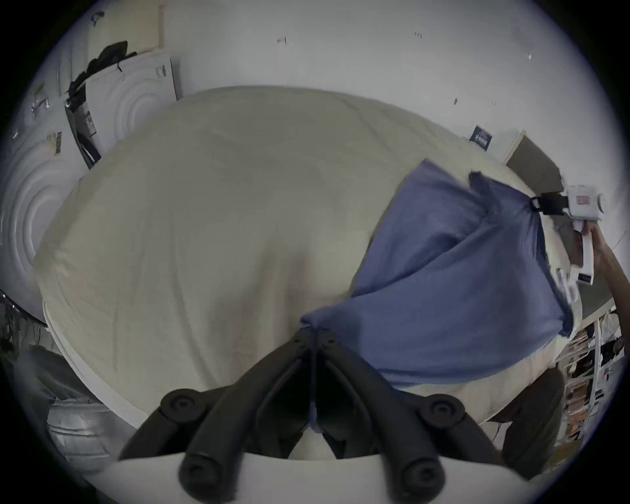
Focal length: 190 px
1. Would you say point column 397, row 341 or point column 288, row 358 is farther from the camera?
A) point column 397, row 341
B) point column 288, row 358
A) point column 397, row 341
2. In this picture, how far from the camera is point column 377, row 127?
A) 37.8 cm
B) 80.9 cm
A) 37.8 cm
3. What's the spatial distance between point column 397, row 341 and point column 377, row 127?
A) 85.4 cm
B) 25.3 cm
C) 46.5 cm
C) 46.5 cm
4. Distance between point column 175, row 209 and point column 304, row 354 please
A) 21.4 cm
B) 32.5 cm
A) 21.4 cm
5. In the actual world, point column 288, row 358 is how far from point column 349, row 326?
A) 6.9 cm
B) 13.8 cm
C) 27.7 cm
A) 6.9 cm
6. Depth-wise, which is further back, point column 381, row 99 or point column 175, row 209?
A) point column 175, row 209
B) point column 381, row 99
B) point column 381, row 99
